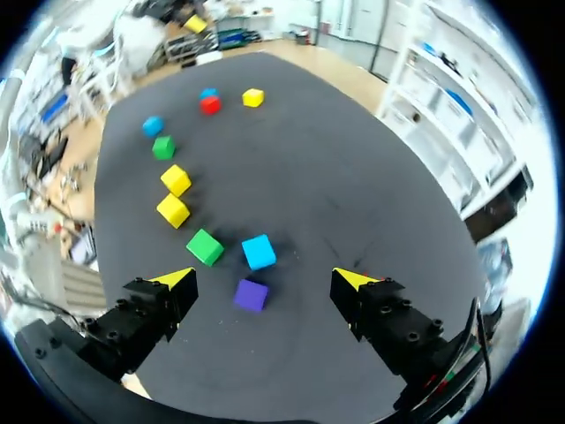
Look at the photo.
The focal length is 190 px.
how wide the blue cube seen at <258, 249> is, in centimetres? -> 3.0 cm
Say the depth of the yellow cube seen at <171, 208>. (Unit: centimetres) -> 21.9 cm
